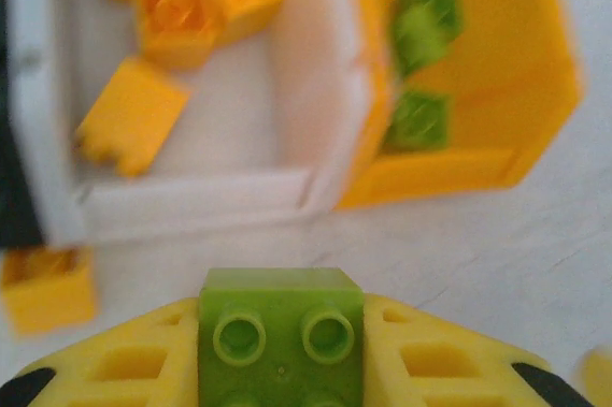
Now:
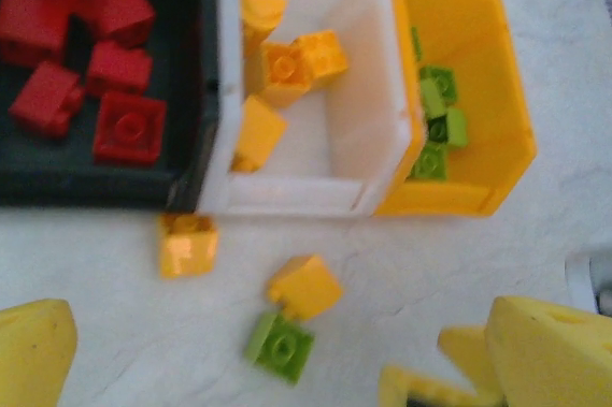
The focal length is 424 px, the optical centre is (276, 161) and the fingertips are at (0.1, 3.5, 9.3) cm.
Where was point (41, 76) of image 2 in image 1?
out of view
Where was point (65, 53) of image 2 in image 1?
out of view
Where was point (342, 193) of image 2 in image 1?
[278, 189]
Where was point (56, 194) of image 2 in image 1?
out of view
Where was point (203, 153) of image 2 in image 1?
[9, 168]
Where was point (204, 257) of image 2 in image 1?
[68, 307]
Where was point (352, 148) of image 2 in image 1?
[298, 116]
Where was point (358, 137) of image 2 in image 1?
[304, 101]
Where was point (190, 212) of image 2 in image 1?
[41, 246]
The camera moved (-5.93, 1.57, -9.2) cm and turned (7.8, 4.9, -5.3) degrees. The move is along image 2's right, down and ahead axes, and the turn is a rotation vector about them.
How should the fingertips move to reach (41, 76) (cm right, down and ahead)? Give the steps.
In image 1: out of view, so can't triangulate
Depth by eye ≈ 21.9 cm
Right of the camera ≈ -12.3 cm
Down from the camera ≈ -4.4 cm
Offset = (right, down, depth) - fingertips = (-12.3, -4.4, 21.9) - (0.1, 3.5, 9.3) = (-12.4, -7.9, 12.6) cm
Between the fingers? no
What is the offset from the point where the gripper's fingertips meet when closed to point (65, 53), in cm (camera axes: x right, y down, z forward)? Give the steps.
In image 1: out of view, so can't triangulate
Depth by eye ≈ 25.7 cm
Right of the camera ≈ -13.0 cm
Down from the camera ≈ -6.7 cm
Offset = (right, down, depth) - fingertips = (-13.0, -6.7, 25.7) - (0.1, 3.5, 9.3) = (-13.1, -10.2, 16.4) cm
Between the fingers? no
